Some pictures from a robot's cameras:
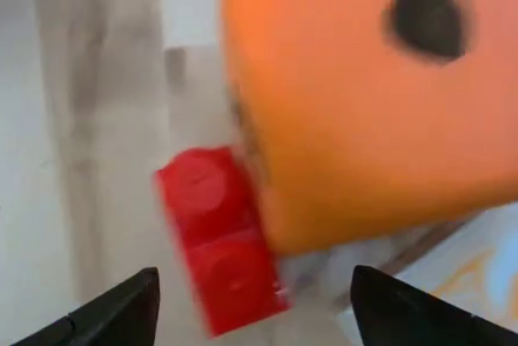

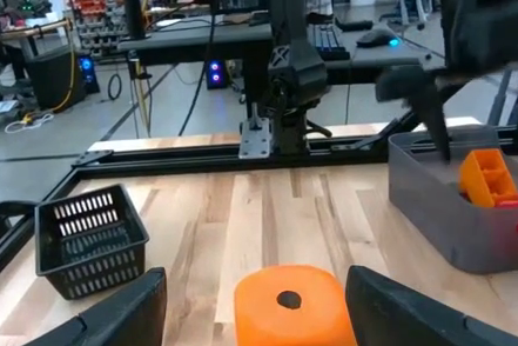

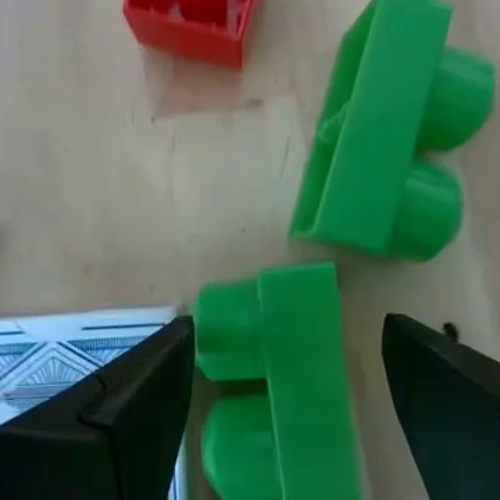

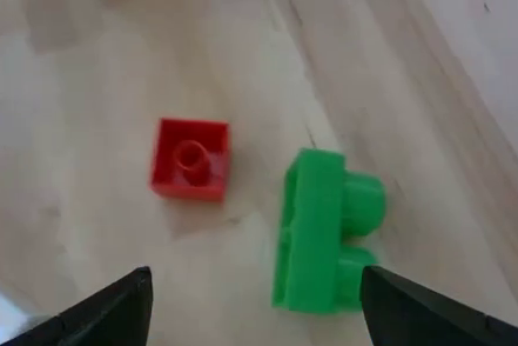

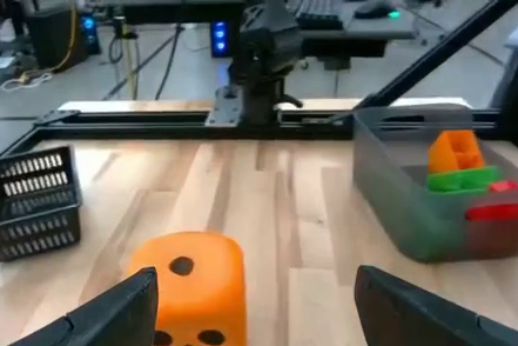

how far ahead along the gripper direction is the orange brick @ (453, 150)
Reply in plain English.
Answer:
The remaining forward travel before the fingers are even with the orange brick @ (453, 150) is 32.7 cm.
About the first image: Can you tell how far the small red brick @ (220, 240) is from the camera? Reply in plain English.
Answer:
The scene depth at the small red brick @ (220, 240) is 12.1 cm.
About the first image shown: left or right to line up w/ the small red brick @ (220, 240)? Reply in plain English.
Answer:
Measured against the claw, the small red brick @ (220, 240) lies left.
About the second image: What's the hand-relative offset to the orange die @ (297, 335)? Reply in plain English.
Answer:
To bring the fingertips to the orange die @ (297, 335), the gripper must move 3.5 cm right, 9.7 cm down and 10.1 cm forward.
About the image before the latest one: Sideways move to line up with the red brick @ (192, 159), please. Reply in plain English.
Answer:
The lateral shift required before the jaws line up with the red brick @ (192, 159) is 2.4 cm left.
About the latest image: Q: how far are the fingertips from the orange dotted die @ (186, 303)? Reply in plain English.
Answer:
The distance separating the orange dotted die @ (186, 303) from the fingertips is 12.6 cm.
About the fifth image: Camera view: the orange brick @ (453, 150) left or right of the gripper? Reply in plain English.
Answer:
The orange brick @ (453, 150) is positioned to the gripper's right.
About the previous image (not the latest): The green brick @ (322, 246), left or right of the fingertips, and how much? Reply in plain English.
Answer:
The lateral offset of the green brick @ (322, 246) from the gripper fingertips is 2.6 cm right.
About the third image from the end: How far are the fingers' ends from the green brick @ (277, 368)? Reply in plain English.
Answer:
From the end effector fingertips to the green brick @ (277, 368) it is 1.1 cm.
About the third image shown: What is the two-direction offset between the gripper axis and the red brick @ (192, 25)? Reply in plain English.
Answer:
To center the red brick @ (192, 25) on the tool axis, the gripper moves 2.5 cm left and 7.1 cm up.
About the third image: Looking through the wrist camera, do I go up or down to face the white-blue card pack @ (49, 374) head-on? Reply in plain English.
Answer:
From the wrist cam's viewpoint, getting the tool on the white-blue card pack @ (49, 374) means going down.
